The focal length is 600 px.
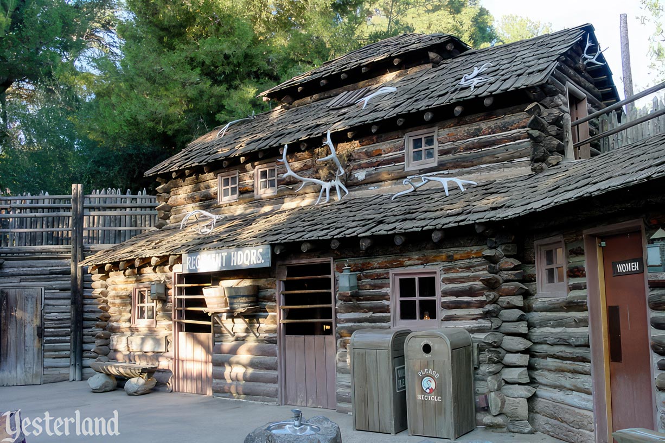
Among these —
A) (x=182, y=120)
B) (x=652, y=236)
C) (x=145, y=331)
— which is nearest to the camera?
(x=652, y=236)

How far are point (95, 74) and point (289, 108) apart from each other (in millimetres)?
11006

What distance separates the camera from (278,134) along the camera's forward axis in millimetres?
13578

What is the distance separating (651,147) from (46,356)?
14.7m

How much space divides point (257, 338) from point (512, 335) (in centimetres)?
525

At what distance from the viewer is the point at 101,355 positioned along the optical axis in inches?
587

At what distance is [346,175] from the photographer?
12203mm

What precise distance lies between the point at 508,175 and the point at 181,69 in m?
14.9

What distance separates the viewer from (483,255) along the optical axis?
8688 mm

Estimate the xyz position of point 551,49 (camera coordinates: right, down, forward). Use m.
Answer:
(3.92, -3.09, 10.77)

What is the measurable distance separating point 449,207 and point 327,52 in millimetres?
14436

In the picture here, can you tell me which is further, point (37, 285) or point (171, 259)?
point (37, 285)

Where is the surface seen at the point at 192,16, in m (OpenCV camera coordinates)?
(-5.31, -7.78, 22.83)

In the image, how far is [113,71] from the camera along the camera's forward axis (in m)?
21.7

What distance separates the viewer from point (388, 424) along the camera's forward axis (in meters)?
8.38

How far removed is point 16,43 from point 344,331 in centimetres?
2179

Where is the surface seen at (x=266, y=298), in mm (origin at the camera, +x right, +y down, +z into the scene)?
(-1285, 1507, 11711)

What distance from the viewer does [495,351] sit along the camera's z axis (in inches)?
333

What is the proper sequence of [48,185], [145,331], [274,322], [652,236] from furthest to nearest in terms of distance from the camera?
[48,185], [145,331], [274,322], [652,236]

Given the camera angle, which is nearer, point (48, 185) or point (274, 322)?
point (274, 322)

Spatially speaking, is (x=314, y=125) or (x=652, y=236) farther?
(x=314, y=125)

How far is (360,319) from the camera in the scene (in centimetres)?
1020

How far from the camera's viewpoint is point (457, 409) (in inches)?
313
